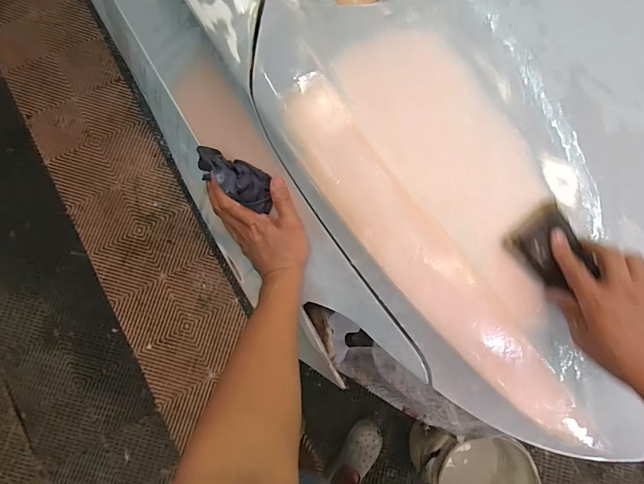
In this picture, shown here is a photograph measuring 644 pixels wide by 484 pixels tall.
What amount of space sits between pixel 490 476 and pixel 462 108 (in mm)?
1178

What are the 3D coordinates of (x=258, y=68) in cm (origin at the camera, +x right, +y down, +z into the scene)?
(-7.3, -19.9, 38.9)

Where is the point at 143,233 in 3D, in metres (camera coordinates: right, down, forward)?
(-0.664, -0.031, 1.267)

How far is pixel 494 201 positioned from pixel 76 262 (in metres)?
1.403

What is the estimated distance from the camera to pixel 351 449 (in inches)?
45.26

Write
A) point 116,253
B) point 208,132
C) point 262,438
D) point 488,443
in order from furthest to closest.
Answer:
point 116,253 > point 488,443 > point 208,132 > point 262,438

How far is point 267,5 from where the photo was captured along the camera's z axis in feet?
1.242

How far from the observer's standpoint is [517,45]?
16.49 inches

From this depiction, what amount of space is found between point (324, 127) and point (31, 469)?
1449mm

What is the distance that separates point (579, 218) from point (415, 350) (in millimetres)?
271

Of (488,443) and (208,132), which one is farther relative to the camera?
(488,443)

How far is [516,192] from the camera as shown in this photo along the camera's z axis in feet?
1.391

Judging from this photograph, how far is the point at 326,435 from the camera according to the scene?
3.946 ft

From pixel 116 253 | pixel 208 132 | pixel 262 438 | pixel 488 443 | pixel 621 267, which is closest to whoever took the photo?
pixel 262 438

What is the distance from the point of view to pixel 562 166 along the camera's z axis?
42.9 centimetres

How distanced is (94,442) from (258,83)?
131.4 cm

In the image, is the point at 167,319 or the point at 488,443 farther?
the point at 167,319

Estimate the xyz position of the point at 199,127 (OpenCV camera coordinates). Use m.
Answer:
(-0.174, -0.162, 0.483)

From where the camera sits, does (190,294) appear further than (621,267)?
Yes

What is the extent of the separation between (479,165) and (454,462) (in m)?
1.100

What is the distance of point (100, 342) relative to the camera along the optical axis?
119.3 centimetres

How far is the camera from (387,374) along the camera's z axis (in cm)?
73.8

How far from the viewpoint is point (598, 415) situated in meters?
0.540
